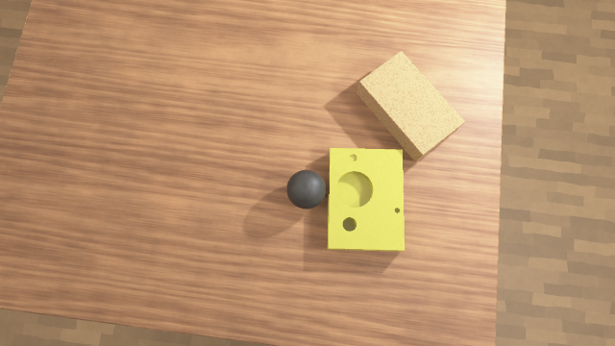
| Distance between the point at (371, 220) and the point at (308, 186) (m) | 0.10 metres |
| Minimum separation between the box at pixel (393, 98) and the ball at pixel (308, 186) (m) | 0.13 metres |
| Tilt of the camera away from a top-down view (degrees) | 13° |
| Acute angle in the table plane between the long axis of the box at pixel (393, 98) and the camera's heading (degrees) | 36° |
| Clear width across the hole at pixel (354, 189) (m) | 0.05 metres |
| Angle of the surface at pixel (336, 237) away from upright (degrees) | 90° |
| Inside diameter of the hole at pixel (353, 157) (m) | 0.01 metres |
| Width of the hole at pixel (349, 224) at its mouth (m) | 0.02 metres |
